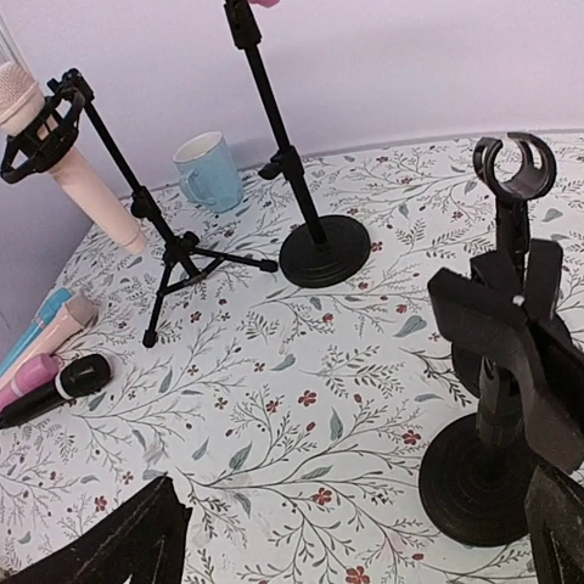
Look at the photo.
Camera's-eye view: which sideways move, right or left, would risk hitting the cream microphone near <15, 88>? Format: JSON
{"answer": "left"}
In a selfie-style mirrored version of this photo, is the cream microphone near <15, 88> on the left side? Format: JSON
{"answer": "no"}
